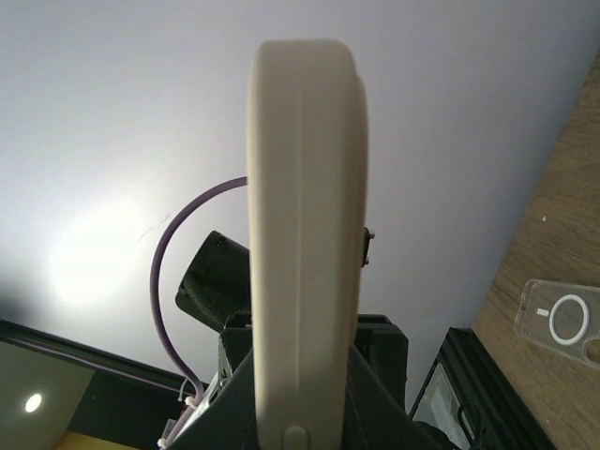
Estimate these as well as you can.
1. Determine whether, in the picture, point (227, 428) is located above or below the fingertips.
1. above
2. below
2. below
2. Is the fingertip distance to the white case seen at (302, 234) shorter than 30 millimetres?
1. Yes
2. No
2. No
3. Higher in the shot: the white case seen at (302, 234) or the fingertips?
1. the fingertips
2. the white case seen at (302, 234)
2. the white case seen at (302, 234)
